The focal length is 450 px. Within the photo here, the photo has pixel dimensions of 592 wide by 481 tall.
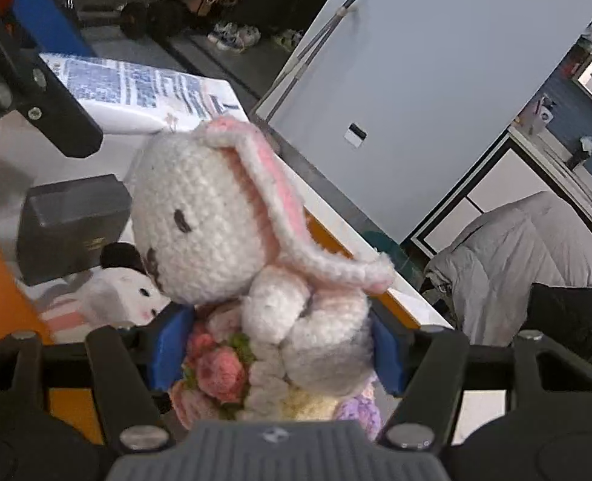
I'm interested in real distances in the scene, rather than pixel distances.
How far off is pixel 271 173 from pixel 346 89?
1.855 metres

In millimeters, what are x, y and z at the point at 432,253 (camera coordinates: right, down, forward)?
(629, 68, 2031)

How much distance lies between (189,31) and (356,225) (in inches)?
65.31

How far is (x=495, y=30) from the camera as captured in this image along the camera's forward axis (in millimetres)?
1477

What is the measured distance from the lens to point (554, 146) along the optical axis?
199.0 centimetres

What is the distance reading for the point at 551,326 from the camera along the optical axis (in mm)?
744

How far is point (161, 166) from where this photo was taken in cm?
12.1

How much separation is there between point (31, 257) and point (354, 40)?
1.762 m

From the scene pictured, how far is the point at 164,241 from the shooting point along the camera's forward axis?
11.9 cm

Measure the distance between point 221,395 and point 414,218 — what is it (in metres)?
1.933

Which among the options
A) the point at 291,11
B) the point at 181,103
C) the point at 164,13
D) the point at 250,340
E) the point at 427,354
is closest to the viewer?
the point at 427,354

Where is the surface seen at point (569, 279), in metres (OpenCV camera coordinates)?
(0.536, 0.088, 0.771)

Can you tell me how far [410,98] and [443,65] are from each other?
20.0 centimetres

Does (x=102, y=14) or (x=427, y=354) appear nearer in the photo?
(x=427, y=354)

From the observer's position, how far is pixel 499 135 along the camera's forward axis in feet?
5.422

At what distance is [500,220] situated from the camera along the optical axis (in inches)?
35.27

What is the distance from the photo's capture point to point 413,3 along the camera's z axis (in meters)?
1.578

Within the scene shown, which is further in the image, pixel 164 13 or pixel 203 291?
pixel 164 13

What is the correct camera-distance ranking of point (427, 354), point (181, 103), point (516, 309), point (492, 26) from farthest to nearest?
point (492, 26) → point (516, 309) → point (181, 103) → point (427, 354)

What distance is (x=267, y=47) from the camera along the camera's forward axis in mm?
3115

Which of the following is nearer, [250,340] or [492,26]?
[250,340]

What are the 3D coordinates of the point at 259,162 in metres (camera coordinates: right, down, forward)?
(-0.010, -0.020, 0.117)

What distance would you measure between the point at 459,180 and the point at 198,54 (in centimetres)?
162.0
